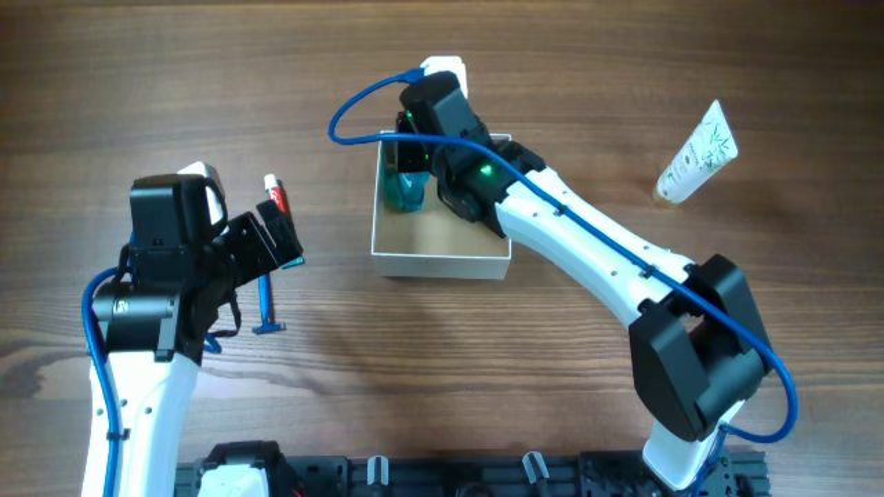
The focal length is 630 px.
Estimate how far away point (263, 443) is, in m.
0.71
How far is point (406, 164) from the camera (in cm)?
74.3
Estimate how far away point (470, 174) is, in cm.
59.6
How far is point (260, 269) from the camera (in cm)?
64.4
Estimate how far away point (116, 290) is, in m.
0.48
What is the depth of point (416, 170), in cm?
75.0
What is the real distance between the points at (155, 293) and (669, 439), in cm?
46.7
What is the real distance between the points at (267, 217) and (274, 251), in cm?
3.8
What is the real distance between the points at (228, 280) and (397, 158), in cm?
24.9
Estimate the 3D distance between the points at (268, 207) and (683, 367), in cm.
42.7
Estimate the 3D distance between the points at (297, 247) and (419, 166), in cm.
18.1
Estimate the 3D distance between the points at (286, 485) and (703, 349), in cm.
48.5
